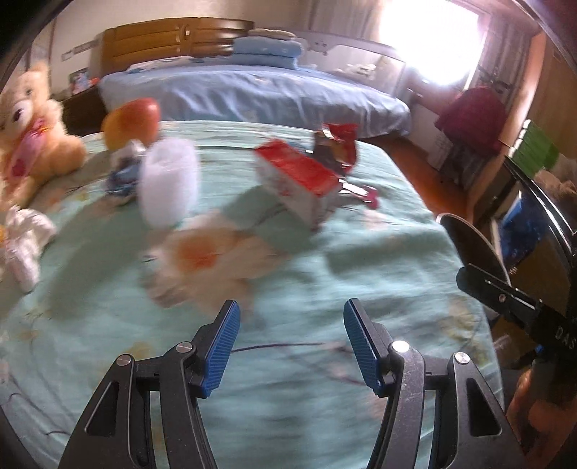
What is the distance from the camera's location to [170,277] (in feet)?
0.482

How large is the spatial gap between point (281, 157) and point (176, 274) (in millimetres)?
135

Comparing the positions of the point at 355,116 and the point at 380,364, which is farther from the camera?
the point at 355,116

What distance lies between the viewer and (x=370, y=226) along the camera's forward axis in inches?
8.81

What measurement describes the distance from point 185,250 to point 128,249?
0.055 meters

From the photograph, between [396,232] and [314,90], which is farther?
[314,90]

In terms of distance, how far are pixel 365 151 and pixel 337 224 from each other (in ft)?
0.751

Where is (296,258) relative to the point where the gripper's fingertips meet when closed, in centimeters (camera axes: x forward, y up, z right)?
(5.0, 2.6, 0.3)

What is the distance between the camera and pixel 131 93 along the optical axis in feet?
1.271

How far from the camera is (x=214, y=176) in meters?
0.233

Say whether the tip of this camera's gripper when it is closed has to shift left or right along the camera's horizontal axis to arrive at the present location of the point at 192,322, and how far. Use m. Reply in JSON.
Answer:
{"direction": "left", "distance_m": 0.066}

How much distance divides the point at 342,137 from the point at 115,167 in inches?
10.66

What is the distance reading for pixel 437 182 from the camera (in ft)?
5.489

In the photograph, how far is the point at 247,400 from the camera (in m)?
0.106

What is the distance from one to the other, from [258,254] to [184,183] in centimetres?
8.3

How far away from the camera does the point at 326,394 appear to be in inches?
4.54

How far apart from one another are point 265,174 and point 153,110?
200 mm

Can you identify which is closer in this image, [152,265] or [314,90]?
[152,265]

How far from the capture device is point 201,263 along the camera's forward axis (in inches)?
6.30

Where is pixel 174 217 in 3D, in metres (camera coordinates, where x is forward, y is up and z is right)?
(0.170, 0.026, -0.101)

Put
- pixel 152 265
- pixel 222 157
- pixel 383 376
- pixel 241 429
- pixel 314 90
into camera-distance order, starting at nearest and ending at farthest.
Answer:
pixel 383 376 → pixel 241 429 → pixel 152 265 → pixel 222 157 → pixel 314 90

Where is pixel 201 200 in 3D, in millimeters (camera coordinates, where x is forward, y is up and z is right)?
(205, 48, -91)

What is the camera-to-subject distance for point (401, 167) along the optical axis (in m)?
1.646

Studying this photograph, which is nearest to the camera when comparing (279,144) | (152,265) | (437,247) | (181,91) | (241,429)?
(241,429)

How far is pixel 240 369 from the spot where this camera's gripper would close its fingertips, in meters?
0.051

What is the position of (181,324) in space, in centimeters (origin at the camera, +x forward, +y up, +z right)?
(12.7, -5.0, -7.3)

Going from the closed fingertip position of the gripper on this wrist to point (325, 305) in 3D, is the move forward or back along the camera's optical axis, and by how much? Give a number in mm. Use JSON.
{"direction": "forward", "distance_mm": 27}
